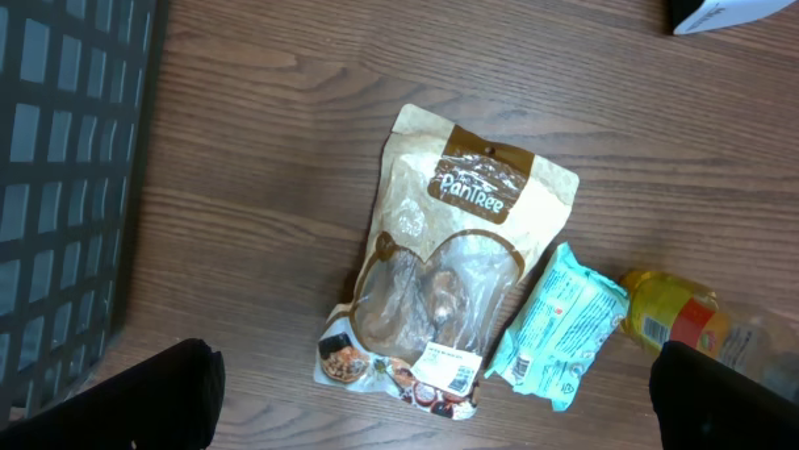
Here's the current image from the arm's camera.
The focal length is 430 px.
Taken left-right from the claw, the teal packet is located 4.6 in right.
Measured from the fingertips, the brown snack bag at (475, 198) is 9.8 in away.
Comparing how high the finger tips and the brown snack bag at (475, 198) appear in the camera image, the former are lower.
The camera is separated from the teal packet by 13.4 in.
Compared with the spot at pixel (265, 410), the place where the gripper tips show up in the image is higher.
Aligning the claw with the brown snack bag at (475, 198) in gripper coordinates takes 1.6 in right and 2.5 in down.
